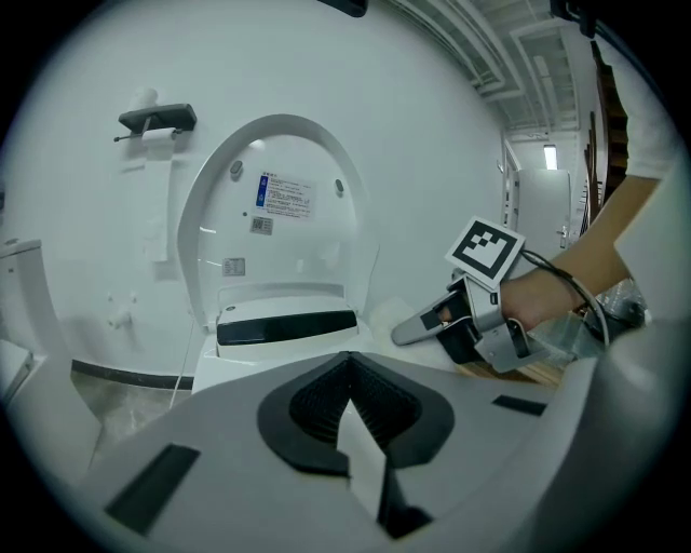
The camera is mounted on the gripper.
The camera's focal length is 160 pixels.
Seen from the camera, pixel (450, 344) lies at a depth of 18 cm.
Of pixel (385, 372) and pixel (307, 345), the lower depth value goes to pixel (385, 372).
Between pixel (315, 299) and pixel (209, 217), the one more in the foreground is pixel (209, 217).
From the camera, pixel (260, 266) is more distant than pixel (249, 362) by 9 cm.
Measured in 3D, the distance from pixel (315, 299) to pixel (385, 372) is 34 cm.
